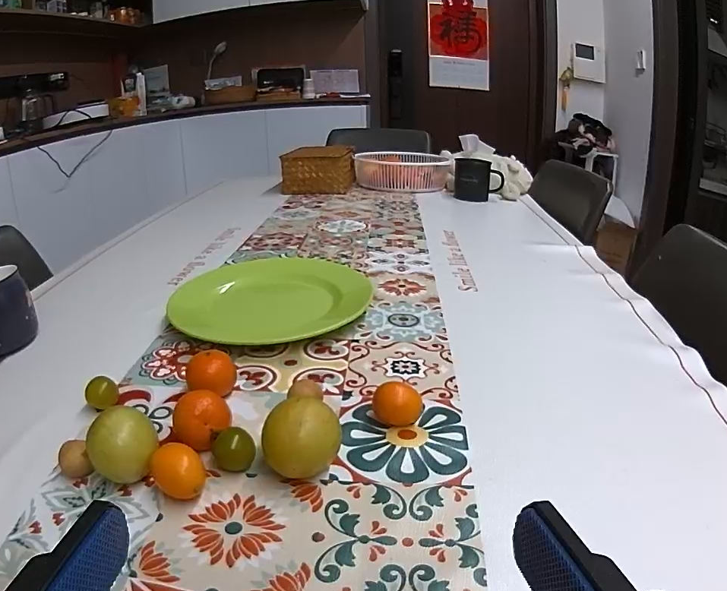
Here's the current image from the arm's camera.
As far as I can tell, the spot at [437, 414] is 334 millimeters from the camera.
As far as I can tell, the spot at [532, 41] is 2176 millimeters from the camera.
As far as I can tell, the spot at [573, 302] is 534 millimeters from the camera.
As far as I can tell, the spot at [295, 459] is 251 millimeters from the camera.
